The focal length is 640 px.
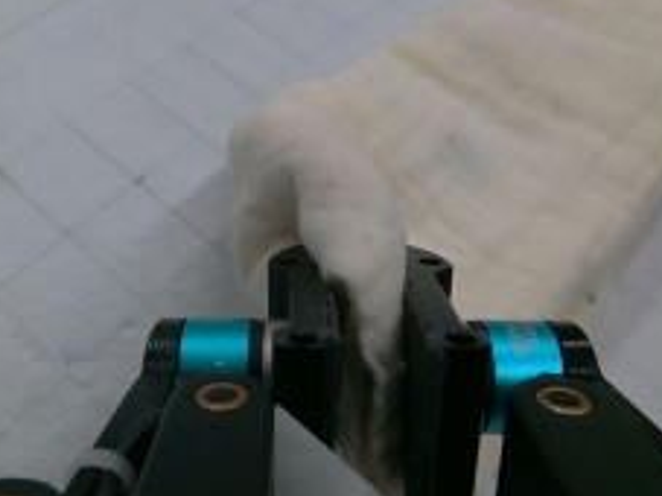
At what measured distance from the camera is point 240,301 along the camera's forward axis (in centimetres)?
11.6

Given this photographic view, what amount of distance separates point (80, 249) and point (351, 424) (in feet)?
0.225

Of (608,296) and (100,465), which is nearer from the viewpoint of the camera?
(100,465)

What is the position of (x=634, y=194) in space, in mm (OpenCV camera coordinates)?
(64, -11, 139)

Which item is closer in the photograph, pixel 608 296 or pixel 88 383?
pixel 88 383

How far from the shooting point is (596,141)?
5.72 inches

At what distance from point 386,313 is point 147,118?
0.282 feet

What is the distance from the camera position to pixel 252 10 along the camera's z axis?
176mm

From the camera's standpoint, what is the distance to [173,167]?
14.3 cm

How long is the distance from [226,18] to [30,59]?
0.052 m

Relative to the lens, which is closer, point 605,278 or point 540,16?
point 605,278

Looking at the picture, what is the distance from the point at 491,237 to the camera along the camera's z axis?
130 mm

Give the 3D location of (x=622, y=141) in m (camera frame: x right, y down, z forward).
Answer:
(0.065, -0.024, 0.145)

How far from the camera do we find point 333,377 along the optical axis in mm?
82

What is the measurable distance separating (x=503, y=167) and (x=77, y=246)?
0.093 meters

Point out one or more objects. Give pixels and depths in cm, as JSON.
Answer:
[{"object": "towel", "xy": [549, 106], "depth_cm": 14.9}]

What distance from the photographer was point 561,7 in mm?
168

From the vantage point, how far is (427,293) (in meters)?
0.093
